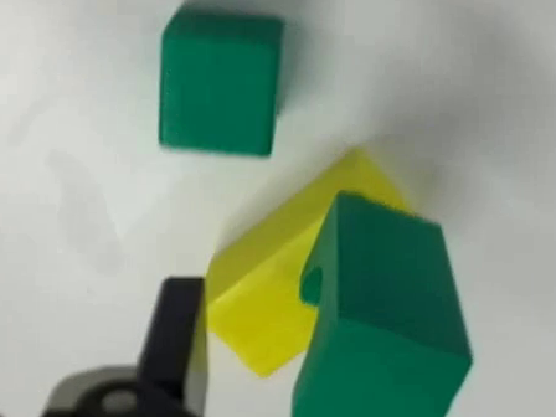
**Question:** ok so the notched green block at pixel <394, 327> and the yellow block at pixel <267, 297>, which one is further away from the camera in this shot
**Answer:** the yellow block

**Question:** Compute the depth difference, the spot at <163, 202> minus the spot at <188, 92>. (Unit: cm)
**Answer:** 5 cm

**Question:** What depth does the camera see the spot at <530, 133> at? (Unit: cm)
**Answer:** 25 cm

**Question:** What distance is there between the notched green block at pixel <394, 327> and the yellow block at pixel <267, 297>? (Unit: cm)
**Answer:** 7 cm

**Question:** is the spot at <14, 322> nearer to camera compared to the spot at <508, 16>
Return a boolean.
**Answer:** false

